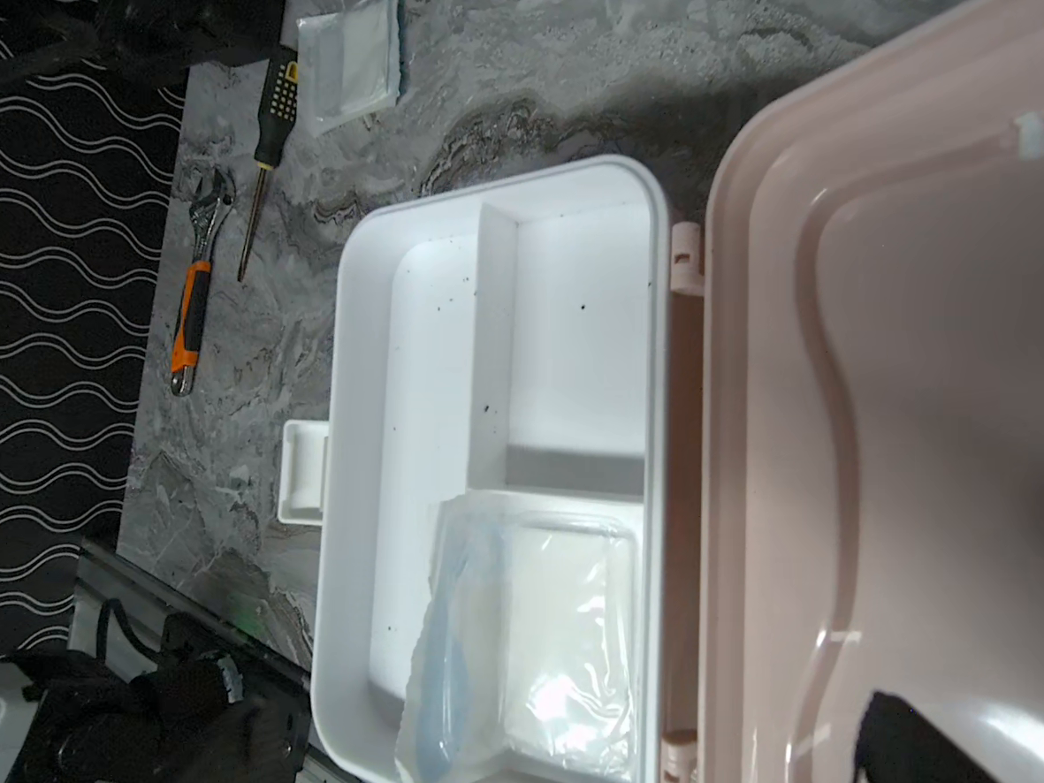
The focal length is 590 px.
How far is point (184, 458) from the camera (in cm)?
55.8
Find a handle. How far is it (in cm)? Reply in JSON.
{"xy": [187, 332], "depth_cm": 55.2}
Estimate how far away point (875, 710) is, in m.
0.09
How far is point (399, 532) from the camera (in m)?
0.27
